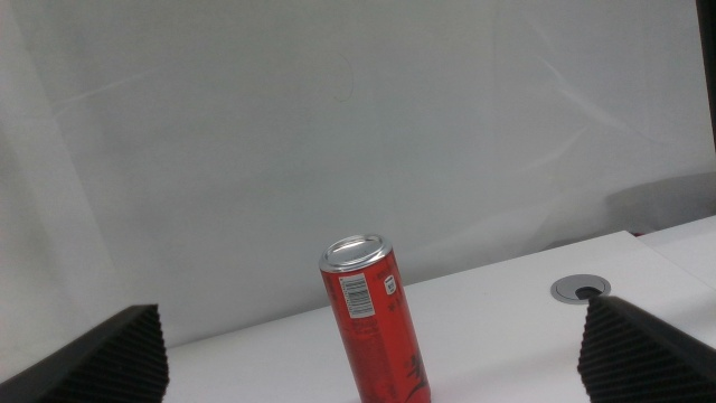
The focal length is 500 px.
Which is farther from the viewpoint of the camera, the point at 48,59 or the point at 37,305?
the point at 37,305

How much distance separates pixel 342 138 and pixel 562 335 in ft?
0.98

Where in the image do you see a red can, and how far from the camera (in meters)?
[375, 319], 0.345 meters

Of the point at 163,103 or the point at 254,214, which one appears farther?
the point at 254,214

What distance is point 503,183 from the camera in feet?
2.00

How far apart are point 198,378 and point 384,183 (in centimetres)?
29.2

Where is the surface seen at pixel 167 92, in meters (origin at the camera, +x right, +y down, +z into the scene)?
(-0.193, -0.118, 0.535)

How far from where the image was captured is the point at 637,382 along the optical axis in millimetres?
98

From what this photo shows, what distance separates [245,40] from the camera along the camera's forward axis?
52.9 cm

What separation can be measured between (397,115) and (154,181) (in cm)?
27.9

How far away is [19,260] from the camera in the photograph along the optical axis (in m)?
0.57

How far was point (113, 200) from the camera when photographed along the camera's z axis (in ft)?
1.84

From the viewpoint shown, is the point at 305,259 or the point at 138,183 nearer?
the point at 138,183

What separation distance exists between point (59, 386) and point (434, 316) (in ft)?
1.53

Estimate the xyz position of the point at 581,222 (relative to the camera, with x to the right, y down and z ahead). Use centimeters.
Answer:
(28.8, 2.2, 63.3)

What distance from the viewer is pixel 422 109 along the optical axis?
0.57 meters

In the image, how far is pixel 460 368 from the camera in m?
0.43

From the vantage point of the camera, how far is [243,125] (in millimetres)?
553
